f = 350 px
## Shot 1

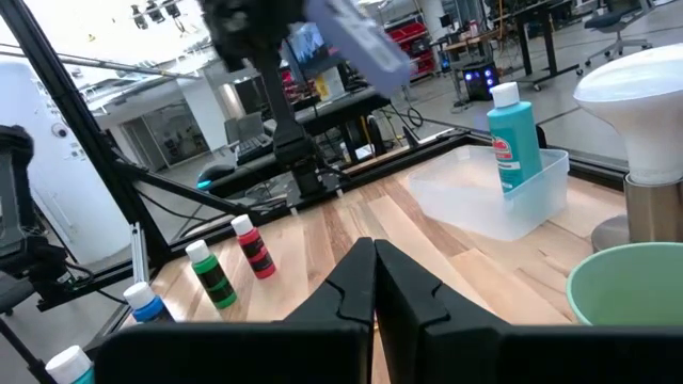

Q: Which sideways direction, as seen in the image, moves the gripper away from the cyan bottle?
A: Left.
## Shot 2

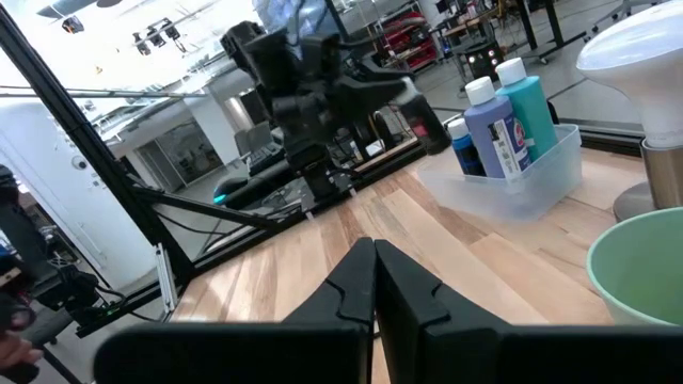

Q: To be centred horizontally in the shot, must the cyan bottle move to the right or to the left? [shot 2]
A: Left.
